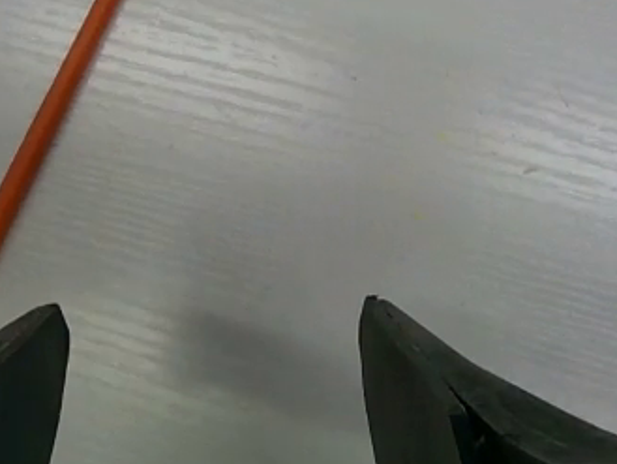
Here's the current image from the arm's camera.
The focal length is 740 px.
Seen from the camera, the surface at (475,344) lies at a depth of 7.7 in.
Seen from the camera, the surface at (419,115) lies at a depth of 7.5 in.
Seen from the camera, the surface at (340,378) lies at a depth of 7.8 in.
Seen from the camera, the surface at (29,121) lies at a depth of 7.7 in.
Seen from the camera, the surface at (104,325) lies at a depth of 7.9 in.
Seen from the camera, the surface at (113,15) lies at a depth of 7.6 in.
